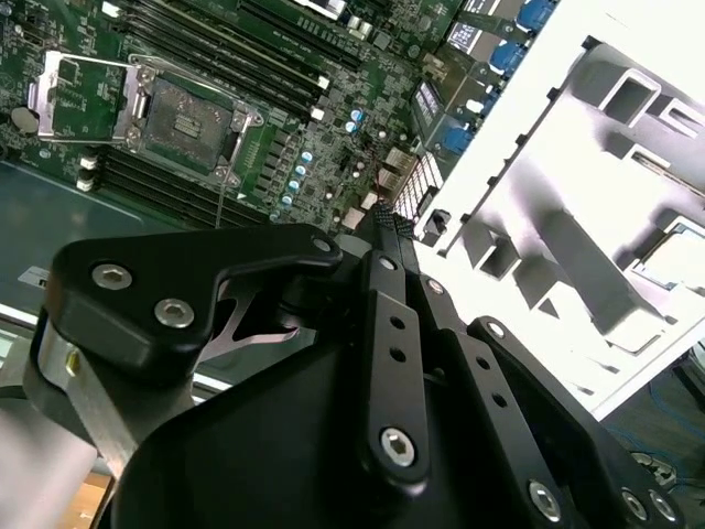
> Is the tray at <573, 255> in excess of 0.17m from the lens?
Yes
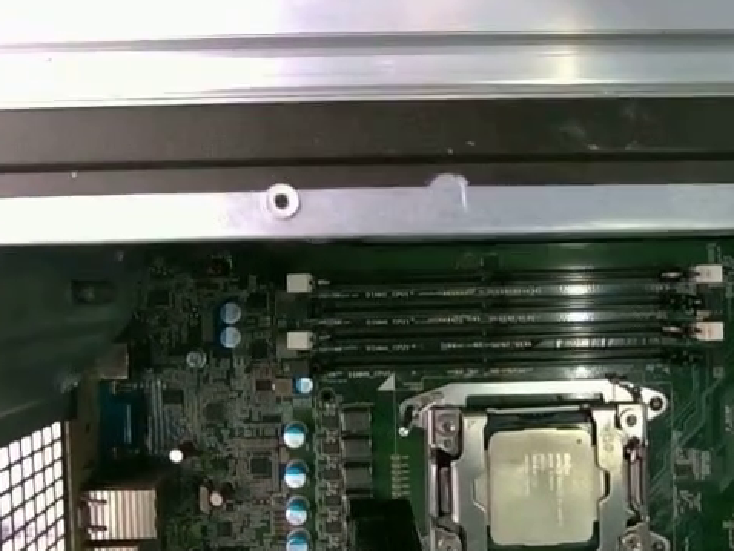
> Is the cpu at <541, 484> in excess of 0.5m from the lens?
No
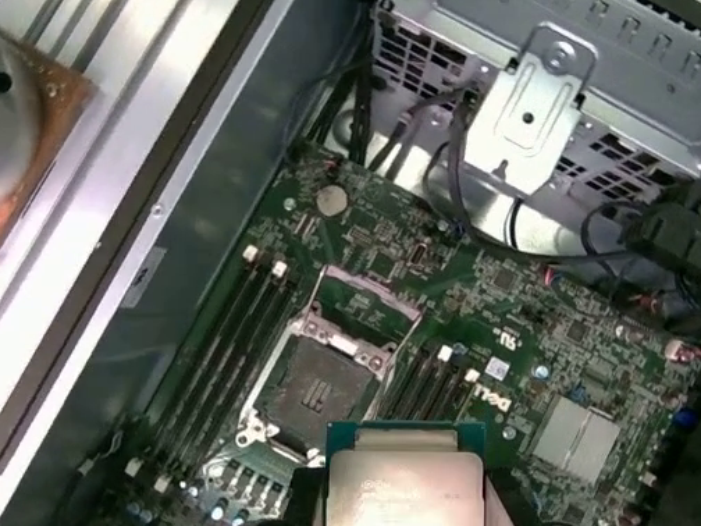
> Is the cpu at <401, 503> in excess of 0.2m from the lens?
No
